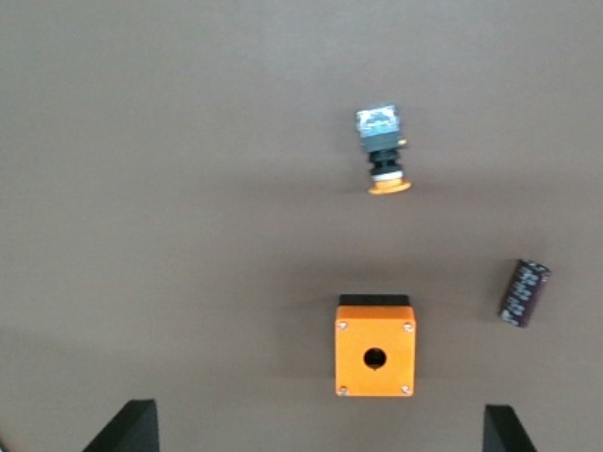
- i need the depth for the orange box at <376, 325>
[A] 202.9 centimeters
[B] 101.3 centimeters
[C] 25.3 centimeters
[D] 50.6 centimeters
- D
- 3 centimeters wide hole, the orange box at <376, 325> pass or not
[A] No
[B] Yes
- A
